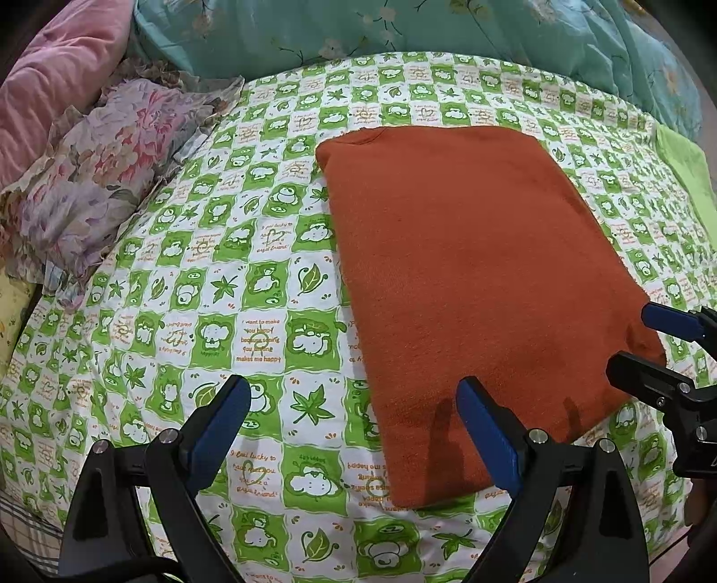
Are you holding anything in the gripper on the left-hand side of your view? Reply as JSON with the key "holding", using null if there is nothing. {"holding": null}
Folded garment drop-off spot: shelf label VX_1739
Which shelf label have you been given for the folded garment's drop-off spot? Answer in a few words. VX_1739
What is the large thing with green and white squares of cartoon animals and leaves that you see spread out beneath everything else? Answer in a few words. A printed bedsheet
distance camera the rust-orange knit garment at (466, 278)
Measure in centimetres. 15.8
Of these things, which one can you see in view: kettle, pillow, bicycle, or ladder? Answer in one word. Pillow
